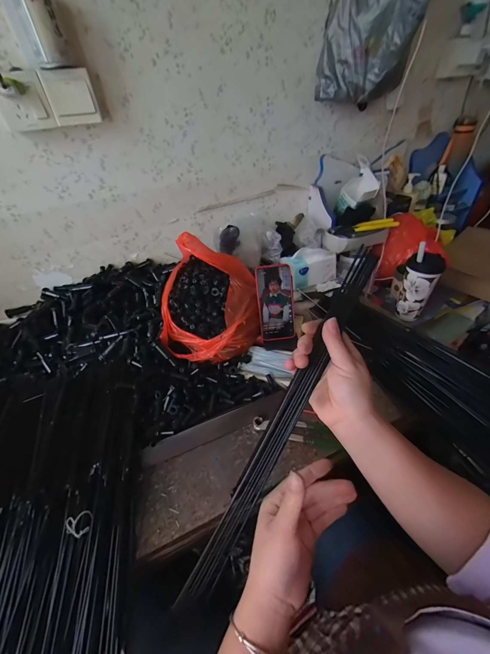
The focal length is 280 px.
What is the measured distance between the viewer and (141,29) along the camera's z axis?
562 millimetres

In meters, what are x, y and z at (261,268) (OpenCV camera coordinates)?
(0.037, -0.127, 0.609)

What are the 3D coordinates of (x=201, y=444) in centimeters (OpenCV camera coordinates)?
(-8.0, 21.5, 51.0)

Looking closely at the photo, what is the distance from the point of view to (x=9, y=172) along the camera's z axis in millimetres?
604

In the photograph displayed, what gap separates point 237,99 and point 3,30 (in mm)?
457

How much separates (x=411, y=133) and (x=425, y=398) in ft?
3.061

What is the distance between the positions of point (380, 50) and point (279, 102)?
9.57 inches

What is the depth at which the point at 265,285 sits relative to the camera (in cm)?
61.2

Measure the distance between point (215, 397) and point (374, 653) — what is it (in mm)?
396

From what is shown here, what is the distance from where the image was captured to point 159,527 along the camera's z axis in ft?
1.371

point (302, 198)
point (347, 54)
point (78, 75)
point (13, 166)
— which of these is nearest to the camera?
point (78, 75)

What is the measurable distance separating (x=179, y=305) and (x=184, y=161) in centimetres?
39.6

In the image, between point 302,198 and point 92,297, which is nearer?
point 92,297

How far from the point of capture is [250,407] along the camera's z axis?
21.50 inches

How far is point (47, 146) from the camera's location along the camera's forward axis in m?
0.602

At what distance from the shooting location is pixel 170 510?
1.428 feet

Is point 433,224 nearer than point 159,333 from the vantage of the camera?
No

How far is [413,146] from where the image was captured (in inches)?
38.59

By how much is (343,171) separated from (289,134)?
0.233m

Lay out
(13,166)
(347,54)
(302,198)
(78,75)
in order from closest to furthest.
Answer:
(78,75) → (13,166) → (347,54) → (302,198)

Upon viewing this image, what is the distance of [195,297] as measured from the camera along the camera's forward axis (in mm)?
631

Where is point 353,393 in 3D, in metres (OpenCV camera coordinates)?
(0.108, 0.066, 0.277)

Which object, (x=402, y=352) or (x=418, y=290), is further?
(x=418, y=290)
